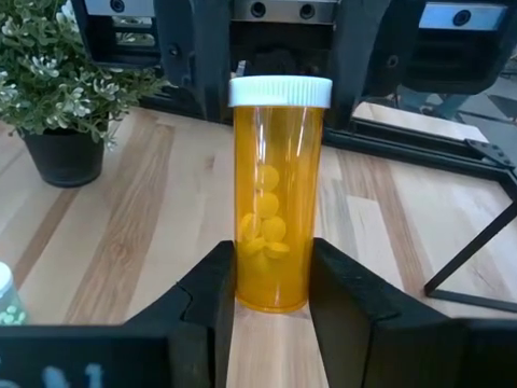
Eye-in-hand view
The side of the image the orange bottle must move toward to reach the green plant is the left.
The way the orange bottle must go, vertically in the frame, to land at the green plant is up.
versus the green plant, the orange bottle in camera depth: closer
